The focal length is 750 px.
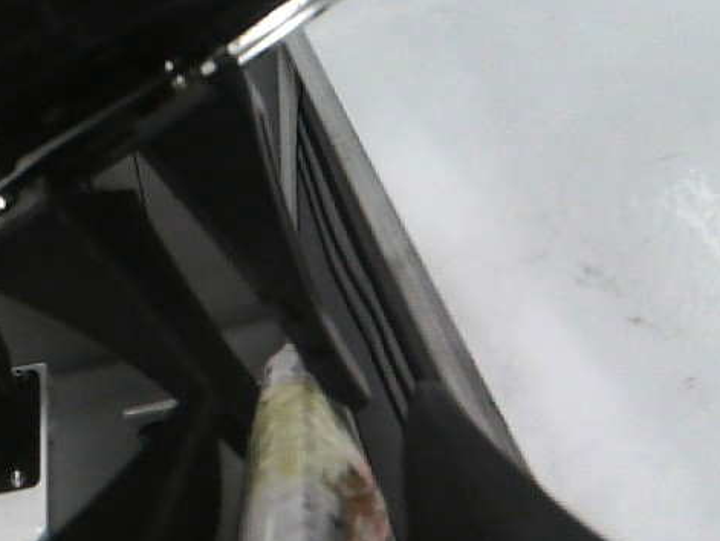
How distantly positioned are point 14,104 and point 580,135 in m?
0.292

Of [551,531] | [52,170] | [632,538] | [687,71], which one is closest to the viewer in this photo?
[551,531]

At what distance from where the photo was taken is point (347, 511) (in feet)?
0.366

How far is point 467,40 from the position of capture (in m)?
0.437

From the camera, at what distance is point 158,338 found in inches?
5.80

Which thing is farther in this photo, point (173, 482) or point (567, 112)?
point (567, 112)

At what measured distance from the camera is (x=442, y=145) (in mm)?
425

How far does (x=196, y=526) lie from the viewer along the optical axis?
104mm

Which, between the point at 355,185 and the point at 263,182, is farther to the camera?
the point at 355,185

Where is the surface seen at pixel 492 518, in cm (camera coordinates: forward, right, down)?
(8.2, 1.4, 2.6)

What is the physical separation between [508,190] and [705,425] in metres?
0.146

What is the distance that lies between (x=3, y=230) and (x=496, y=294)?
272 millimetres

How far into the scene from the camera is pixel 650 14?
1.157 ft

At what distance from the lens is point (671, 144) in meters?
0.328

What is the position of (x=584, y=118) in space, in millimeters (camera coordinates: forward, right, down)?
(363, 107, -73)

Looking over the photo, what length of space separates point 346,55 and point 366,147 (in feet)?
0.291

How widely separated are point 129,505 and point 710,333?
0.267 meters

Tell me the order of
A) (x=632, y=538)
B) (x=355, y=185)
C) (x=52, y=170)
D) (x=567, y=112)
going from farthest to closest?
1. (x=355, y=185)
2. (x=567, y=112)
3. (x=632, y=538)
4. (x=52, y=170)

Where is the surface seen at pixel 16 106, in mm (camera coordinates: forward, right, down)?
(124, -59, -28)

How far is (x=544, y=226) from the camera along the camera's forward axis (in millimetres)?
361

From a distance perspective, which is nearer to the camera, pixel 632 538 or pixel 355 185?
pixel 632 538

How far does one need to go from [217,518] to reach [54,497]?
0.361 meters

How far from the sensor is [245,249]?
14.5 centimetres
